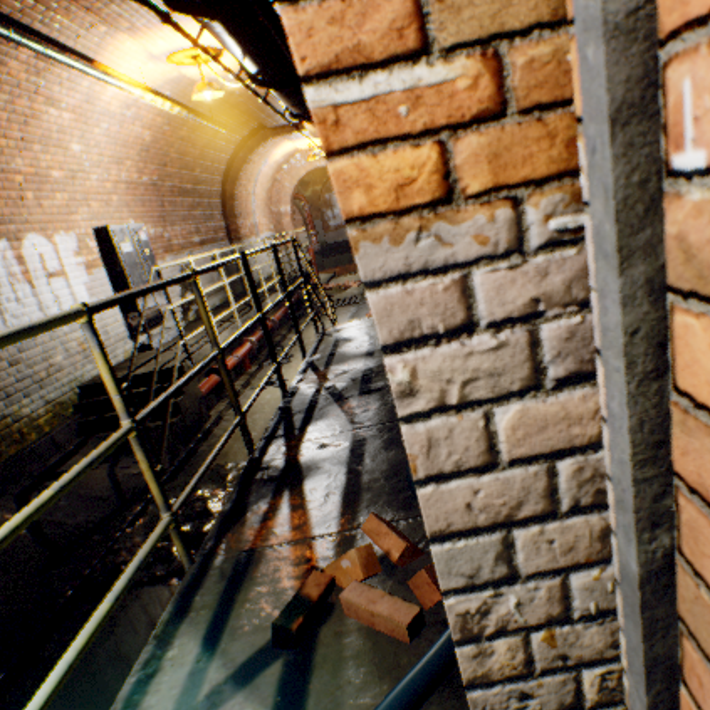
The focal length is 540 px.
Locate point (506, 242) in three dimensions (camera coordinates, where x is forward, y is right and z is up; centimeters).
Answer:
(62, 18, 13)

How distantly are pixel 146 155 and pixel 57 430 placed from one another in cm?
559

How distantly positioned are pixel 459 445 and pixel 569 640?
0.38 metres

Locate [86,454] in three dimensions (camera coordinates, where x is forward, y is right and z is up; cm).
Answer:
(663, -309, -120)

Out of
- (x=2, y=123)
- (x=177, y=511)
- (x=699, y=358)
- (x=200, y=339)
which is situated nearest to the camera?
(x=699, y=358)

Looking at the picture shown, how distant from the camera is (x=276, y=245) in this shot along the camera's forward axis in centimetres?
590

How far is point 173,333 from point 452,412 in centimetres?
983

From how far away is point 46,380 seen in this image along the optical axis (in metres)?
6.95

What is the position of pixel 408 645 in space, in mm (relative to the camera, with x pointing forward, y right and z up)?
(1706, 182, -977)

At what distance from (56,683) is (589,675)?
157 centimetres

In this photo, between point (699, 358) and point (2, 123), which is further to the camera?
point (2, 123)

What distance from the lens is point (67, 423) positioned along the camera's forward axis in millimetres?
6944

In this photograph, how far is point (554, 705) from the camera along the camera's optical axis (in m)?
0.80

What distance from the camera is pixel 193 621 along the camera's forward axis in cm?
214

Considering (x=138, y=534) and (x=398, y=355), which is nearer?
(x=398, y=355)

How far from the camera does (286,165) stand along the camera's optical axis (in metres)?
20.8

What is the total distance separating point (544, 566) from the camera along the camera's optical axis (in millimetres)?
732

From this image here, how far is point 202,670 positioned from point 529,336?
182 centimetres

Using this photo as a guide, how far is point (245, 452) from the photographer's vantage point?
21.5 feet

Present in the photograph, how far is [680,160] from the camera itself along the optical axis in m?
0.42

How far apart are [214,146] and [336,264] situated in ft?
70.0

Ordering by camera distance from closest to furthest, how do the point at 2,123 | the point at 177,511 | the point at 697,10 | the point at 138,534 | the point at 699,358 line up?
1. the point at 697,10
2. the point at 699,358
3. the point at 177,511
4. the point at 138,534
5. the point at 2,123

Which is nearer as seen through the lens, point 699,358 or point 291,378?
point 699,358
